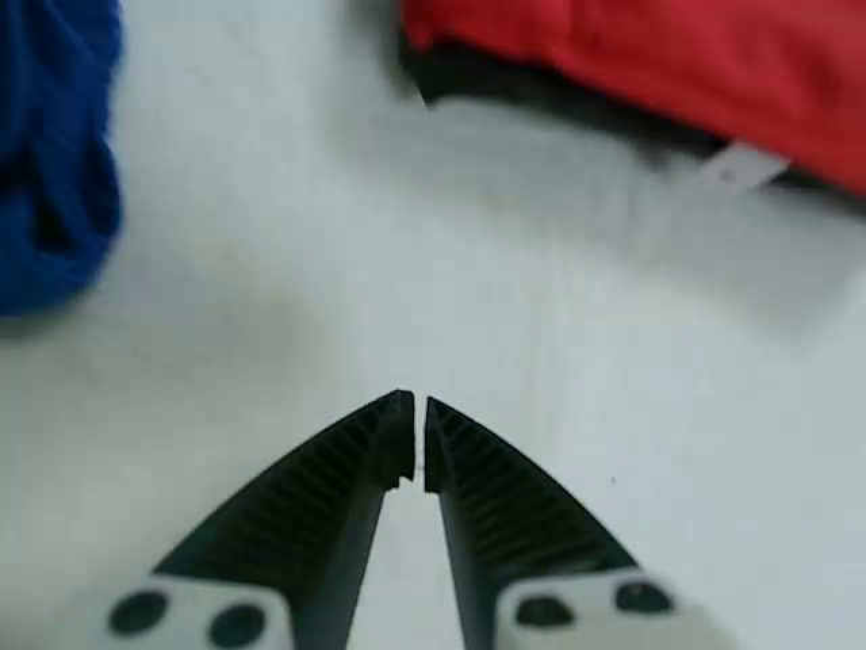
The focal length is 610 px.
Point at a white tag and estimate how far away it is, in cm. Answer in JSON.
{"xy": [739, 168], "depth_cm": 15.5}
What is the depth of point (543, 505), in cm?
9.6
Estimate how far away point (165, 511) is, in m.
0.162
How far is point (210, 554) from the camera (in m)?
0.084
